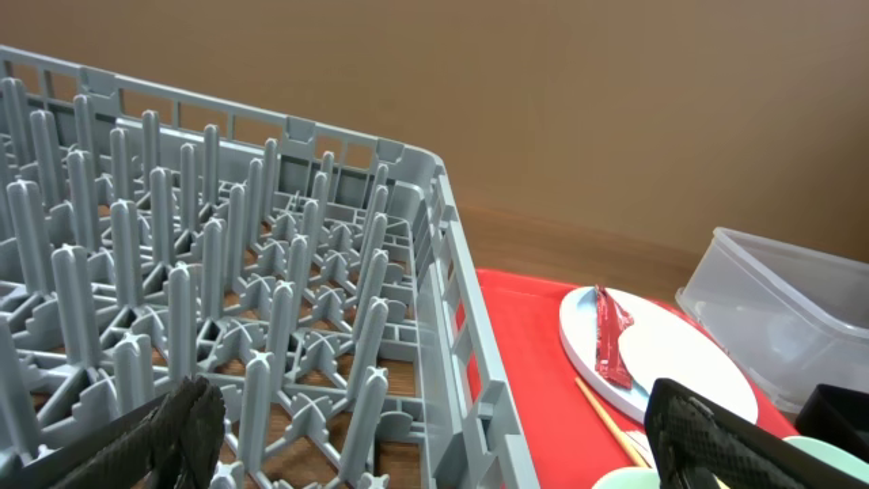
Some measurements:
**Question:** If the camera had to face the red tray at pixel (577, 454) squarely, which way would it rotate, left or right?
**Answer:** right

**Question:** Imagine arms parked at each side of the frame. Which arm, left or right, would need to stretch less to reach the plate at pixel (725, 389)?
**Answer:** right

